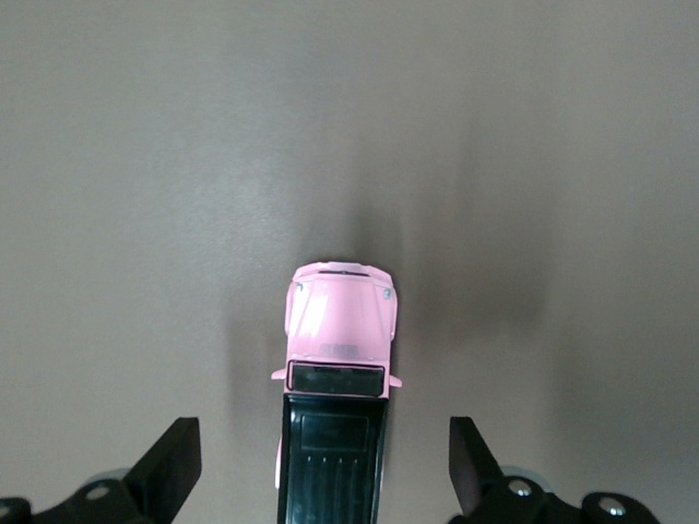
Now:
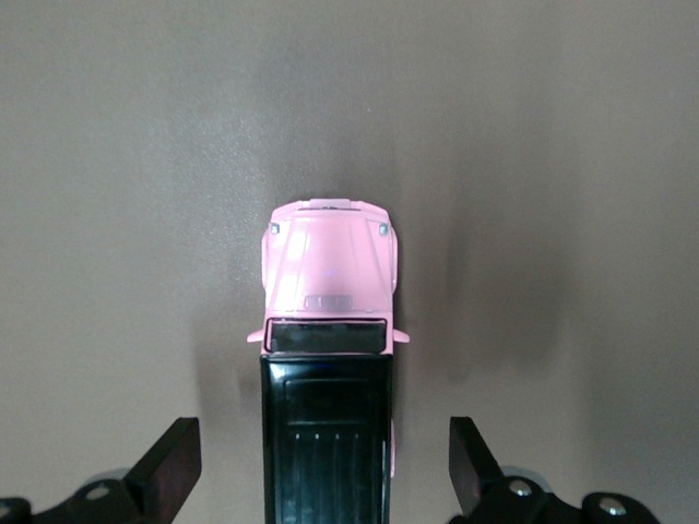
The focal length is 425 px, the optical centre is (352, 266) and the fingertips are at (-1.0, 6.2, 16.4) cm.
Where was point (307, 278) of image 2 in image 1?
[323, 330]
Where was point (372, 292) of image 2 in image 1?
[375, 343]
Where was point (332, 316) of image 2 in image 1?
[341, 361]
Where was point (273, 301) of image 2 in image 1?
[294, 346]
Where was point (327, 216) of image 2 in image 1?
[341, 280]
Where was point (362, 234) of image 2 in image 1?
[369, 297]
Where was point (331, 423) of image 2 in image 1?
[336, 450]
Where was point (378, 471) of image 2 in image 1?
[370, 488]
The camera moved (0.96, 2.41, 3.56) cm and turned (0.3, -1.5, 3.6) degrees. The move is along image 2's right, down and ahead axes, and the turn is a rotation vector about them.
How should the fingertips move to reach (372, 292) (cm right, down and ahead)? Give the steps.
Same point in image 1: (375, 343)
Lens distortion: small
With the camera's turn undone = (375, 343) rotated by (-0.3, 1.5, -3.6) degrees = (391, 343)
Parallax in y = 343 - 292 = 51 px
Pixels from centre = 343 - 266 = 77 px
Depth = (focal length * move down - pixels from centre * move ahead) / parallax = (425 * 2.41 - 77 * 3.56) / 51 = (1024.25 - 274.12) / 51 = 750.13 / 51 = 14.7 cm
Right of the camera = (x - centre x) * depth / focal length = (372 - 352) * 14.7 / 425 = 0.7 cm
Down from the camera = (y - centre y) * depth / focal length = (292 - 266) * 14.7 / 425 = 0.9 cm
Offset = (right, down, depth) - fingertips = (0.7, 0.9, 14.7) - (-1.0, 6.2, 16.4) = (1.7, -5.3, -1.7) cm
Would closing now pinch that exact spot? no
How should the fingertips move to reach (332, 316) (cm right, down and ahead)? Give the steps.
Same point in image 1: (341, 361)
Lens distortion: small
With the camera's turn undone = (341, 361) rotated by (-0.3, 1.5, -3.6) degrees = (358, 363)
Parallax in y = 363 - 316 = 47 px
Pixels from centre = 363 - 266 = 97 px
Depth = (focal length * move down - pixels from centre * move ahead) / parallax = (425 * 2.41 - 97 * 3.56) / 47 = (1024.25 - 345.32) / 47 = 678.93 / 47 = 14.4 cm
Right of the camera = (x - centre x) * depth / focal length = (332 - 352) * 14.4 / 425 = -0.7 cm
Down from the camera = (y - centre y) * depth / focal length = (316 - 266) * 14.4 / 425 = 1.7 cm
Offset = (right, down, depth) - fingertips = (-0.7, 1.7, 14.4) - (-1.0, 6.2, 16.4) = (0.3, -4.5, -2.0) cm
Would closing now pinch that exact spot? no
